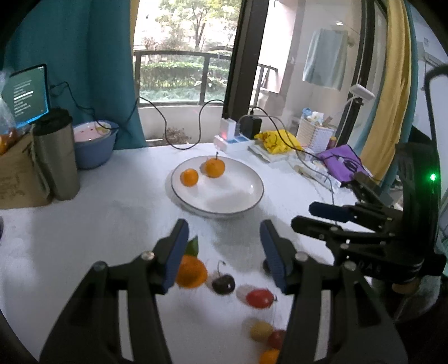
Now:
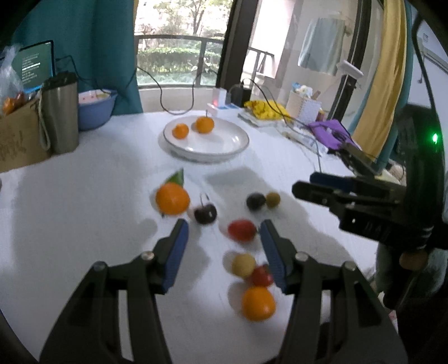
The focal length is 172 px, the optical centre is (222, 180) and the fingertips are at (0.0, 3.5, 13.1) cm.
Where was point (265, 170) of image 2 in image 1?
[279, 218]
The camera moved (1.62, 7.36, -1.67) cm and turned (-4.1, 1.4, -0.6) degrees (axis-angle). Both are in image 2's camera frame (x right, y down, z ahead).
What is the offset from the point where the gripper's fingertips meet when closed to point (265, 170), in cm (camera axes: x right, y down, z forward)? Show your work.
Match in image 1: (279, 218)
Lens distortion: too large to triangulate
Depth by eye ≈ 32.1 cm
Right of the camera ≈ 8.2 cm
Down from the camera ≈ -1.8 cm
Offset = (right, down, depth) − fingertips = (8.2, -1.8, 32.1) − (0.0, 3.5, 13.1) = (8.2, -5.3, 19.0) cm
Between the fingers? no
